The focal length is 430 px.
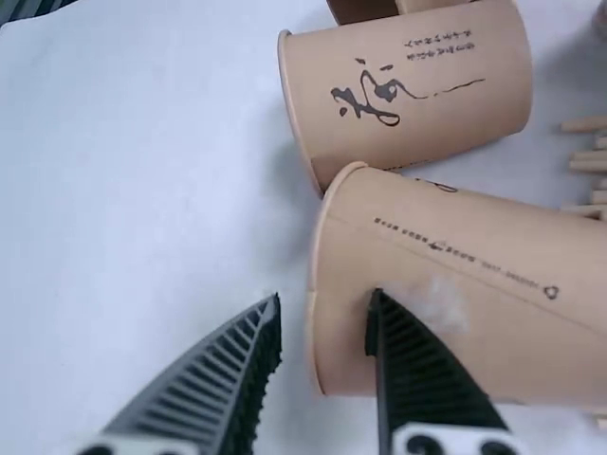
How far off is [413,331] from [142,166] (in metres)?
0.227

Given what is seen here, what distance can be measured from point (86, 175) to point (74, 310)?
0.321 ft

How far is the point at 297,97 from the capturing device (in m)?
0.142

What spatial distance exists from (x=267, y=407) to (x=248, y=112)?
16.4 centimetres

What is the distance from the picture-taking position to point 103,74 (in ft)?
1.119

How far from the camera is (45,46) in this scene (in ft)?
1.338

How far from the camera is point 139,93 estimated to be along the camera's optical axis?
310 mm

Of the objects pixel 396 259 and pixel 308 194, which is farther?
pixel 308 194

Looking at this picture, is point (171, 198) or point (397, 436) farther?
point (171, 198)

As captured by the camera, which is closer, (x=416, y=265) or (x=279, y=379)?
(x=416, y=265)

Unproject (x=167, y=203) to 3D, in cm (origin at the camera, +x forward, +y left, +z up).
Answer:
(25.5, 8.0, 1.5)

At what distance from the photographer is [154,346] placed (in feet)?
0.712

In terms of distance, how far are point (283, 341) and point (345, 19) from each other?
17.1 centimetres

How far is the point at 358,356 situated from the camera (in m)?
0.128

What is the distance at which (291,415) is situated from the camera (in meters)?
0.173

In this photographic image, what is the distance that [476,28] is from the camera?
14.5 cm

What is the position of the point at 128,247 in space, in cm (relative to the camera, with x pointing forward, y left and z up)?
(25.3, 10.2, -1.2)

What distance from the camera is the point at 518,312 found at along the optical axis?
0.108m

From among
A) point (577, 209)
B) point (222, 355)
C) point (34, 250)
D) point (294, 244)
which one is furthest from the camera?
point (34, 250)

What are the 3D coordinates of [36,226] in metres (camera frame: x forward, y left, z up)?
(0.299, 0.185, 0.001)

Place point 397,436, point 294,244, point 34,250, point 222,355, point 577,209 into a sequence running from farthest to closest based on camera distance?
point 34,250 → point 294,244 → point 577,209 → point 222,355 → point 397,436

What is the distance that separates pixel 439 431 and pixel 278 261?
0.139 metres

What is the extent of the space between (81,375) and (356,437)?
6.07 inches
